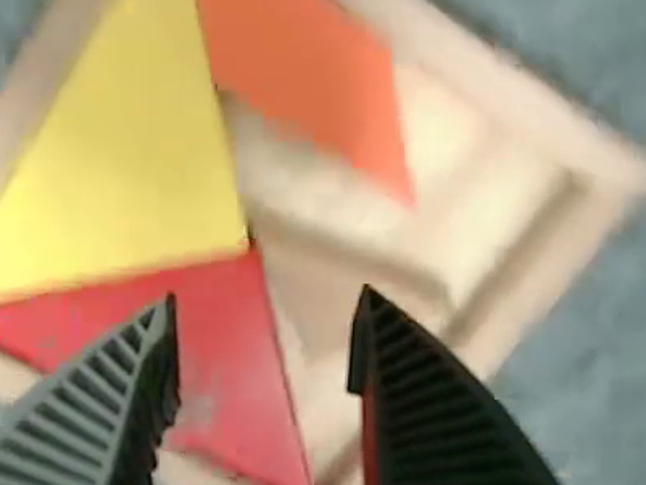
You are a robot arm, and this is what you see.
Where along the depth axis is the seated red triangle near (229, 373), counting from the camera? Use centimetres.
15.3 centimetres

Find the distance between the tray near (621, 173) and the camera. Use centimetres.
15.0 centimetres

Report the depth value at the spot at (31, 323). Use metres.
0.146 metres

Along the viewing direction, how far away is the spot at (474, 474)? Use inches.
3.5 inches

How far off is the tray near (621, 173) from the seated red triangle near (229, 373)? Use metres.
0.088 metres

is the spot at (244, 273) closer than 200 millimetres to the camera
yes

